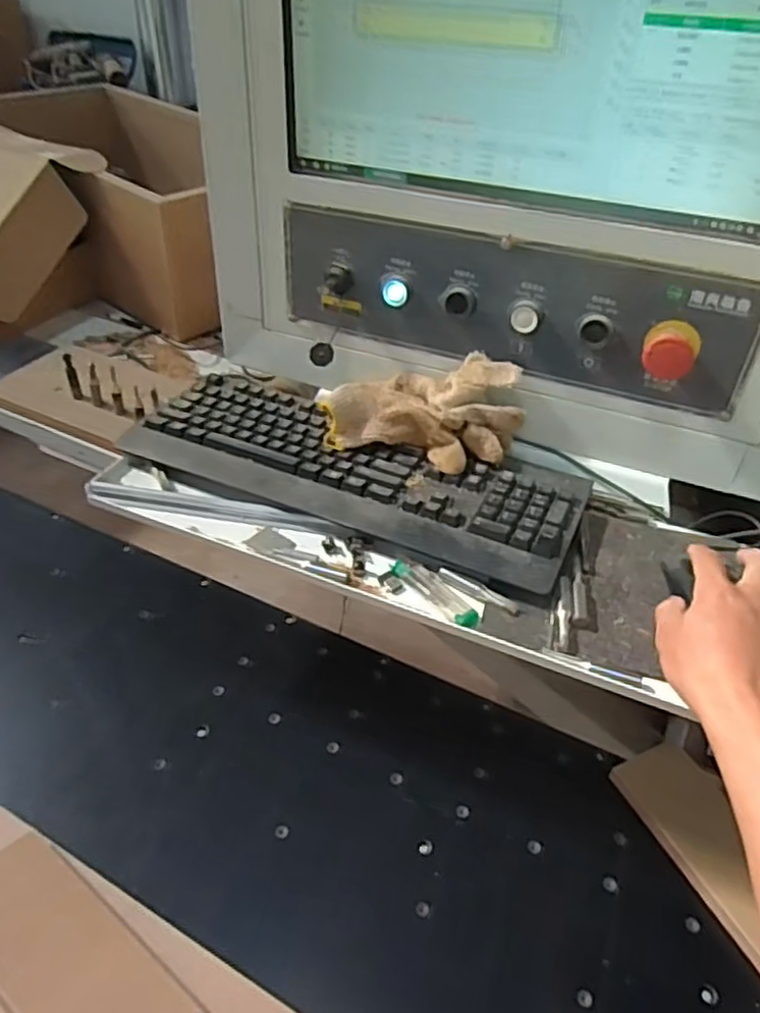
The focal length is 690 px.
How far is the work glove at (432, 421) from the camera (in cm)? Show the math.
Edges: (326, 430), (518, 382)
Actual span ≈ 19.5 cm
Span in pixels = √((518 − 326)² + (430 − 382)²) = 198 px
Distance = focal length × actual span ÷ span in pixels = 690 × 19.5 ÷ 198 = 68.0 cm
